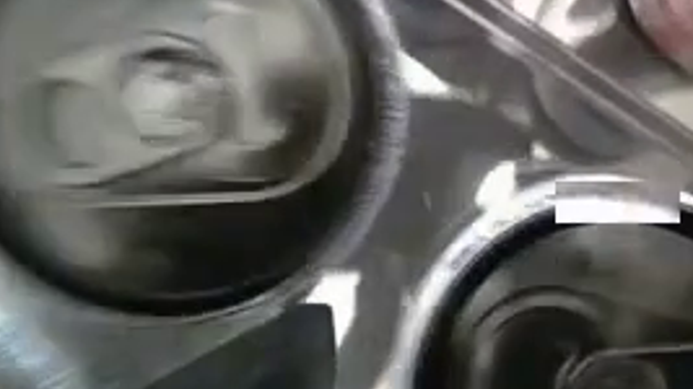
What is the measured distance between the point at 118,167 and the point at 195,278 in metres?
0.016

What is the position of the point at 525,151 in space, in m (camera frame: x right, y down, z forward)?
(0.056, -0.013, 0.255)

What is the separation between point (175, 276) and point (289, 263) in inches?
0.53

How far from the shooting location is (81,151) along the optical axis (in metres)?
0.107

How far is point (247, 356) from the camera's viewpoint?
3.61 inches

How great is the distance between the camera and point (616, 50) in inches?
9.84

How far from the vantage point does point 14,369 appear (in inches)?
4.22

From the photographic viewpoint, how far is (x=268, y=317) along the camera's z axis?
0.108m

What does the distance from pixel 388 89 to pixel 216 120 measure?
0.020 m

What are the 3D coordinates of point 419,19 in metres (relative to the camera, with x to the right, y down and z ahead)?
(0.023, -0.053, 0.254)

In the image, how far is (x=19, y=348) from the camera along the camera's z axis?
0.354 ft

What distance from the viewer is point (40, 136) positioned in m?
0.107

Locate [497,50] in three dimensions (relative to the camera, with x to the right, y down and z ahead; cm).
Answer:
(4.6, -4.4, 25.3)

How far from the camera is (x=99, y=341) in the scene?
0.360 feet

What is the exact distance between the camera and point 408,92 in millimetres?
256
